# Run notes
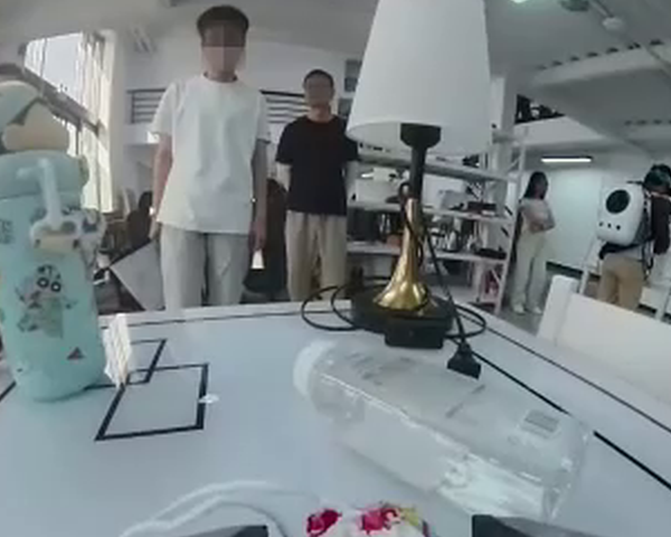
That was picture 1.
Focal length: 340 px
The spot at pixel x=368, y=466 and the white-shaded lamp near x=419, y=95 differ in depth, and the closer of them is the spot at pixel x=368, y=466.
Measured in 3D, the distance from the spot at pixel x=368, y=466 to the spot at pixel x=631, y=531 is 135 millimetres.
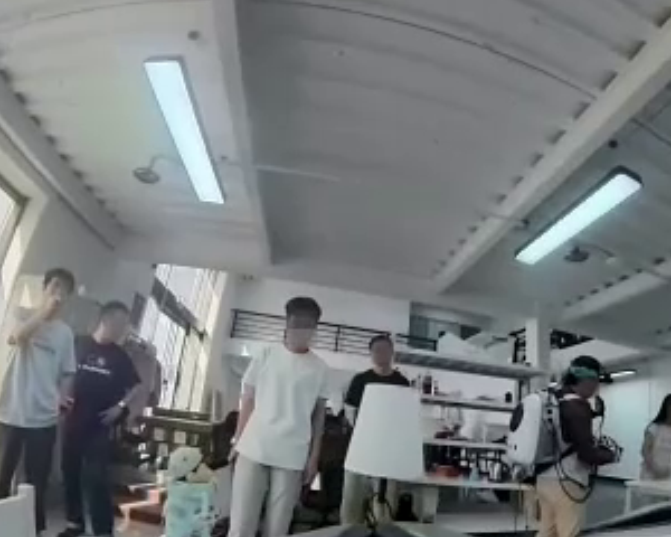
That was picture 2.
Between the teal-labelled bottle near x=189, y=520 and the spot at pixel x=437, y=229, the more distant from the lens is the spot at pixel x=437, y=229.
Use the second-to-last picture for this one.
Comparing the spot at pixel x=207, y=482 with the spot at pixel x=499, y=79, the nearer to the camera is the spot at pixel x=207, y=482.
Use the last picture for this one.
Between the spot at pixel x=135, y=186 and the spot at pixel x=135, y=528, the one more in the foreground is the spot at pixel x=135, y=528.
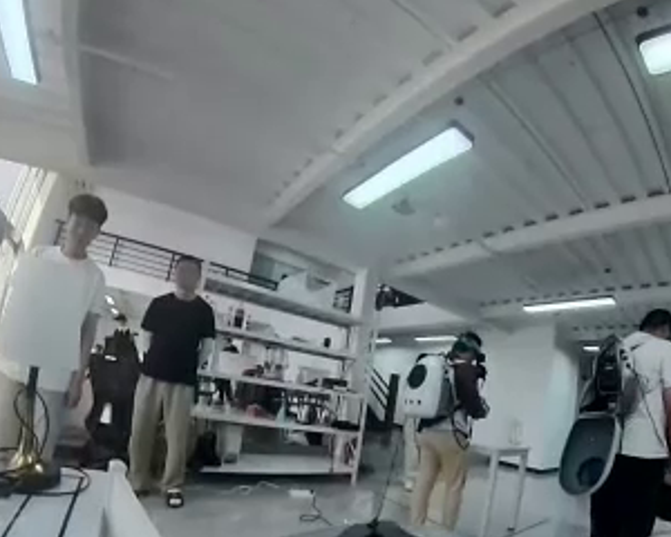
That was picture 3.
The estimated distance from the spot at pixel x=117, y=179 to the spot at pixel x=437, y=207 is 3204 millimetres.
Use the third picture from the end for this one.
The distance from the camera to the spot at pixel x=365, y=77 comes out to 338 millimetres.
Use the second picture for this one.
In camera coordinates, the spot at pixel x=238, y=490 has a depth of 1401 millimetres.
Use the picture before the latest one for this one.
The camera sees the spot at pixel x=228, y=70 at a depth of 1735 millimetres.
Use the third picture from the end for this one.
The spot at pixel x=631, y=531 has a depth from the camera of 88 millimetres.
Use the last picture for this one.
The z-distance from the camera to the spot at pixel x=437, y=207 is 3325 millimetres.
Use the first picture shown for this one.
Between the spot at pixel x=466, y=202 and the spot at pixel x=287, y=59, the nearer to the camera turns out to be the spot at pixel x=466, y=202.
